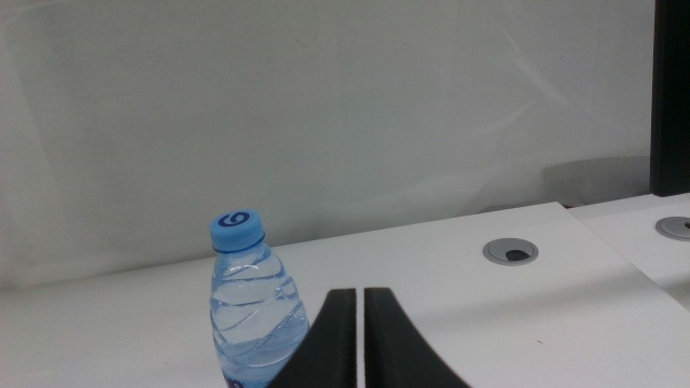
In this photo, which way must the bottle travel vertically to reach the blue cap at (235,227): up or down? Up.
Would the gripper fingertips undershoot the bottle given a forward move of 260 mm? No.
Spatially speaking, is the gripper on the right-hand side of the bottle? Yes.
